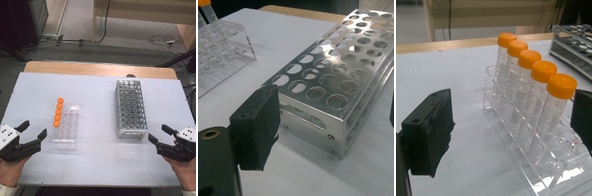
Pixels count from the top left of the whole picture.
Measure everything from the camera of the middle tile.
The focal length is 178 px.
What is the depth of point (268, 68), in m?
0.346
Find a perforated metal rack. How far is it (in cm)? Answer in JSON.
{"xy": [342, 77], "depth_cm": 18.8}
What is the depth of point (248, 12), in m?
0.587
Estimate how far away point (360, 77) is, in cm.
18.7
